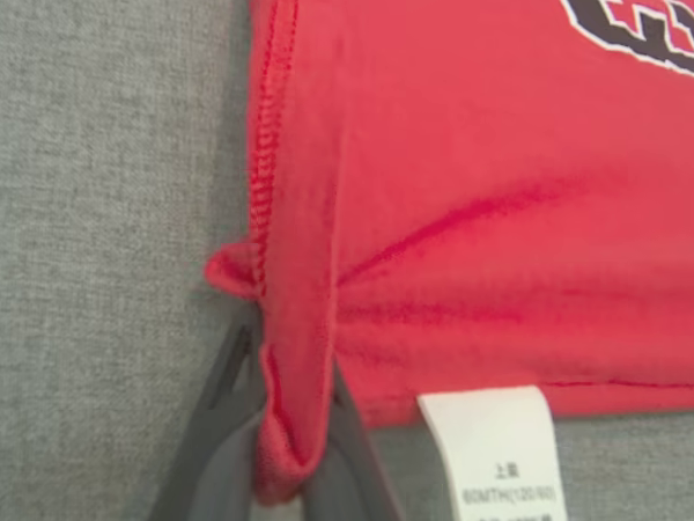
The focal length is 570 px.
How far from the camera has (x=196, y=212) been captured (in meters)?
0.121

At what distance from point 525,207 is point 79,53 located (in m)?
0.119

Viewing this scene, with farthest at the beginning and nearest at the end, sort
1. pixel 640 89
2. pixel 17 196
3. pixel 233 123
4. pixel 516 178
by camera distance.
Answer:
pixel 640 89 > pixel 516 178 > pixel 233 123 > pixel 17 196

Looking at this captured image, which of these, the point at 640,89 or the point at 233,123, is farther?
the point at 640,89

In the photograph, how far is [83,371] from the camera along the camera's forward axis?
10.1 cm

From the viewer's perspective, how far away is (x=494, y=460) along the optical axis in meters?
0.106

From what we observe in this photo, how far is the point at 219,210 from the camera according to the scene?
12.4 cm

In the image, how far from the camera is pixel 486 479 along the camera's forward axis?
0.338 ft

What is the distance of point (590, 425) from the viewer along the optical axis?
0.482ft

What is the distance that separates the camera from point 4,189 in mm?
105

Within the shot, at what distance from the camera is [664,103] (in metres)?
0.209

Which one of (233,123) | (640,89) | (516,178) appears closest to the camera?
(233,123)

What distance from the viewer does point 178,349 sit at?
110mm

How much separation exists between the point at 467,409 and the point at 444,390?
0.013 meters

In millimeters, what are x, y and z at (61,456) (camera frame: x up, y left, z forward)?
(-36, 52, 95)

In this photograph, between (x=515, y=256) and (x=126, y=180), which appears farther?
(x=515, y=256)

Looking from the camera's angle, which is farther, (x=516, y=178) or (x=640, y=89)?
(x=640, y=89)

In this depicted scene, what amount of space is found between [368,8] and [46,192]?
0.107 m

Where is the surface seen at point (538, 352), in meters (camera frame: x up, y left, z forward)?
(-0.022, -0.044, 0.140)

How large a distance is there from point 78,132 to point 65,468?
0.070 metres

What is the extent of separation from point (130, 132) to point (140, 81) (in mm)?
14

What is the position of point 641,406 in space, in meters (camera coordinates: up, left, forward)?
(-0.037, -0.074, 0.153)
